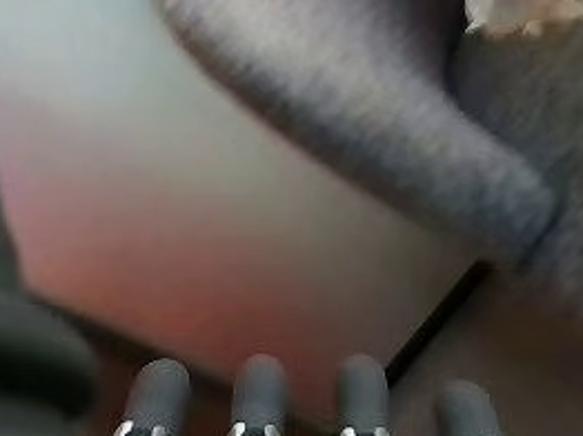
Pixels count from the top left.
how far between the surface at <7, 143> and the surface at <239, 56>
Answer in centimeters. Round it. Somewhere around 53 cm.
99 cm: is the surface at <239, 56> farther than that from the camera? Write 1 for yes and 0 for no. 0
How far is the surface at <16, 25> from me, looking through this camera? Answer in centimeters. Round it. Roughly 85 cm.
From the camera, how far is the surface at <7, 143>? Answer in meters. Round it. Somewhere near 0.90 m.
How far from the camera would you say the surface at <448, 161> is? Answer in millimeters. Roughly 479 mm from the viewpoint.
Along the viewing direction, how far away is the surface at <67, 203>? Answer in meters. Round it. 0.95 m from the camera.
